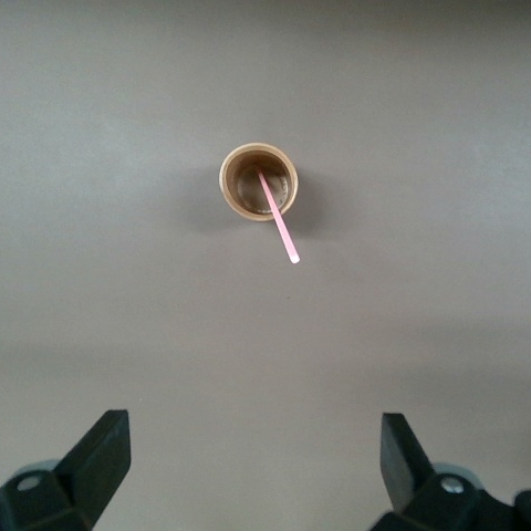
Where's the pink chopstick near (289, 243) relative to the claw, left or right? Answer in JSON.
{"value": "right"}
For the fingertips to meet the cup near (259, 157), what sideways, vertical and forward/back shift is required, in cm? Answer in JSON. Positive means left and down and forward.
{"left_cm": 1.9, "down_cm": -14.6, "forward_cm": 34.3}
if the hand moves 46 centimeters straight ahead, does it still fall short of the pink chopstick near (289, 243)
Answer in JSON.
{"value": false}
